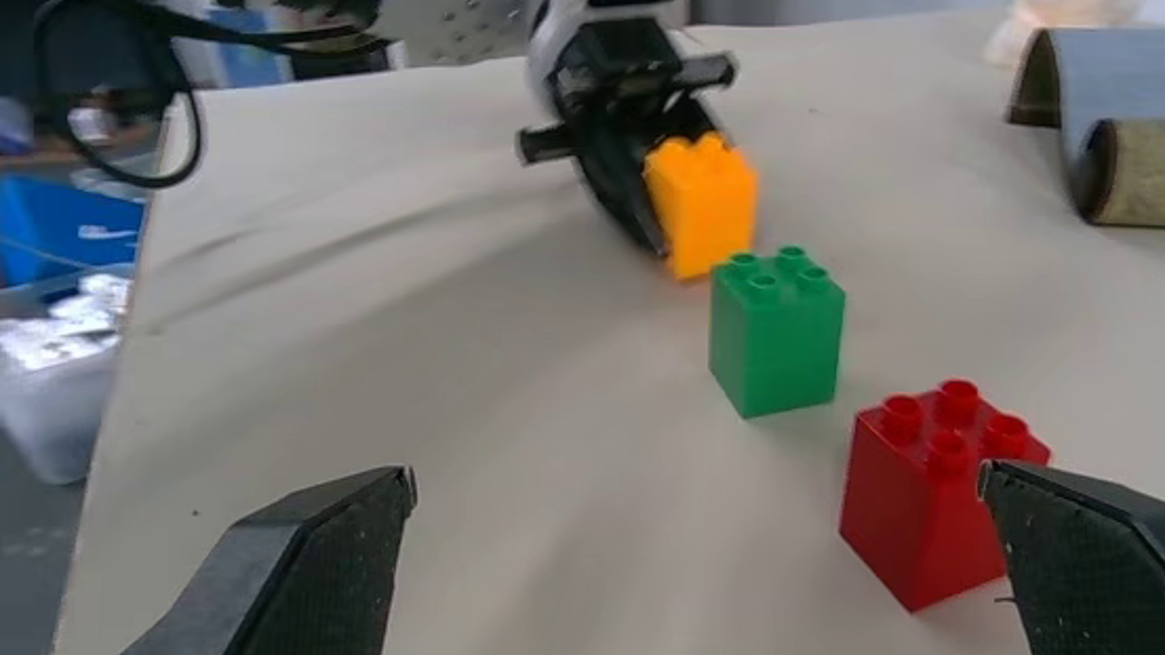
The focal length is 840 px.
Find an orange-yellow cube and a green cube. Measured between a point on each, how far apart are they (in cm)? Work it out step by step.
Orange-yellow cube: at (704, 184), depth ≈ 30.3 cm
Green cube: at (780, 308), depth ≈ 23.5 cm
Gap across the image ≈ 5.7 cm
Depth gap = 30.3 − 23.5 = 6.8 cm
Total distance = √(gap across the image² + depth gap²) = √(5.7² + 6.8²) = 8.9 cm
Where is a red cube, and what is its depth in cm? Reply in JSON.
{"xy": [915, 519], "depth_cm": 17.9}
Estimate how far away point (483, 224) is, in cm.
38.1
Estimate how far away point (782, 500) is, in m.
0.22
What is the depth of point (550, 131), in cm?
36.6
